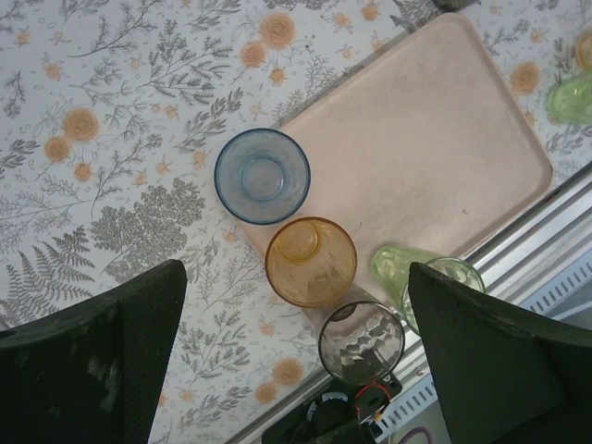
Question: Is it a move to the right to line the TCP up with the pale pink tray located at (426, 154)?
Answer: yes

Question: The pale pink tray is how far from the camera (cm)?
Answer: about 46.6 centimetres

